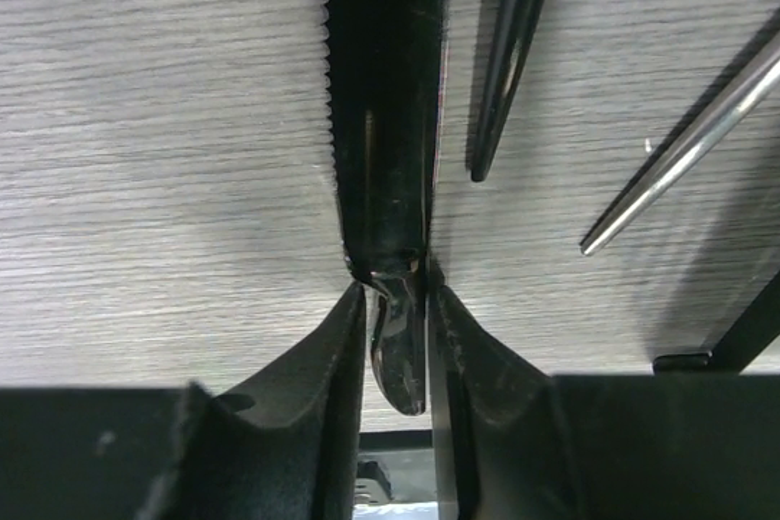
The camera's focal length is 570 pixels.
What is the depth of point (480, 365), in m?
0.089
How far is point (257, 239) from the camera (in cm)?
12.9
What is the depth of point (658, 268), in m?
0.145
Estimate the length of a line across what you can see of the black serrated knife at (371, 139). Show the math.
Actual size ≈ 1.8 cm
Edge pixels: (334, 138), (436, 142)
Size in the image = √((436 - 334)² + (142 - 138)²) = 102 px
